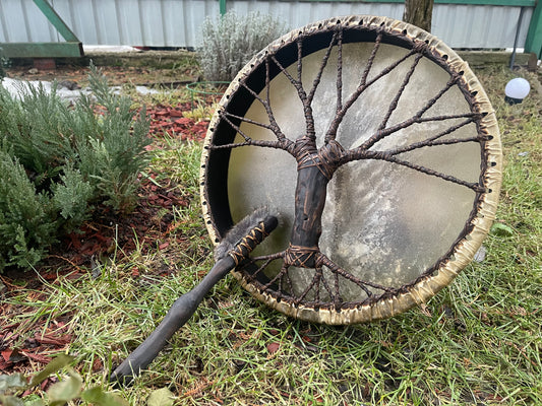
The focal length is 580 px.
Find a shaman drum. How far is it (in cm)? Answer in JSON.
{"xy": [354, 167], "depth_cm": 105.7}
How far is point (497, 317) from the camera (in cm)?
117.6
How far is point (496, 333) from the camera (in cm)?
112.2
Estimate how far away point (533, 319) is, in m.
1.16
